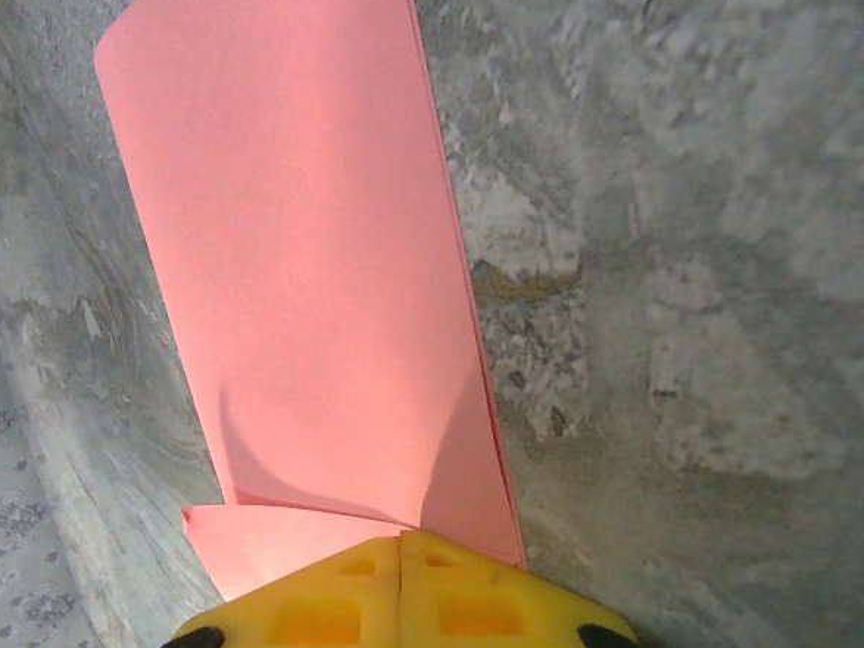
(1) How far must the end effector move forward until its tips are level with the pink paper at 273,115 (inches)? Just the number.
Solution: 1.0
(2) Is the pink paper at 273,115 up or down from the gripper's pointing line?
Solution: up
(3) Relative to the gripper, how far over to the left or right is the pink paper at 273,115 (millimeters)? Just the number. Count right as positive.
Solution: -20
